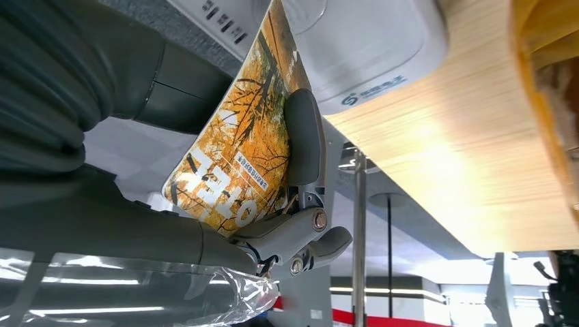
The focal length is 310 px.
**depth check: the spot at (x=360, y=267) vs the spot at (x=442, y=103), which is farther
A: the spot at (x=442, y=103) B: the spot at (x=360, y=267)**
B

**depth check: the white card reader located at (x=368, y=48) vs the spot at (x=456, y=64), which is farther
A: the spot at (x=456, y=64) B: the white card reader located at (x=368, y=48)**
A

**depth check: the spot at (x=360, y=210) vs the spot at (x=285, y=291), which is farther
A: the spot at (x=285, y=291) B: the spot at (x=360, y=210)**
B

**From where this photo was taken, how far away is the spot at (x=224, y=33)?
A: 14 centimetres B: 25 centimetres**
A

